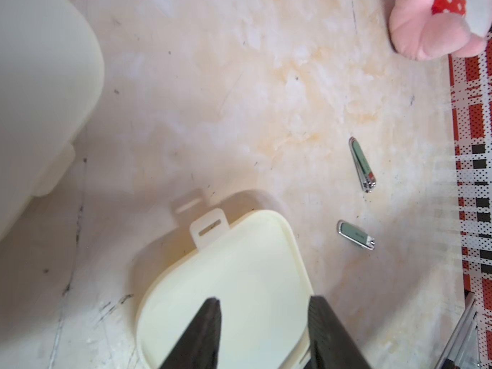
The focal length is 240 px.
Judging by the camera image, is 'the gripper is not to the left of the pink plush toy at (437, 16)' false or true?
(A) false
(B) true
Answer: (A) false
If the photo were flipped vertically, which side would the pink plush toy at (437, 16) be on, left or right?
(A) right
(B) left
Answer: (A) right
